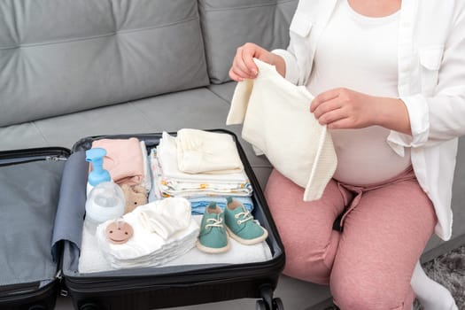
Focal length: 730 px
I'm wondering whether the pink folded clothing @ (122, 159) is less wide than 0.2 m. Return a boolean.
true

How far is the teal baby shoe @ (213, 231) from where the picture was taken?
1.28 m

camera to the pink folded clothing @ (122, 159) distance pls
1.45 m

